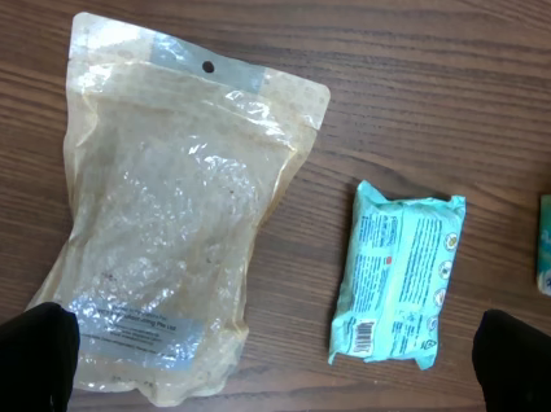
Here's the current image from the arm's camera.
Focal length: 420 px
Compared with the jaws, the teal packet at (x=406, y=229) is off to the right.
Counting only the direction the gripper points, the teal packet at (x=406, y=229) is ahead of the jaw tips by 16.2 centimetres.
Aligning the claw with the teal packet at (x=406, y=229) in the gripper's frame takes 8.9 centimetres right and 7.8 centimetres down.
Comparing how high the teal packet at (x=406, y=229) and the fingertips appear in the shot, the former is higher.
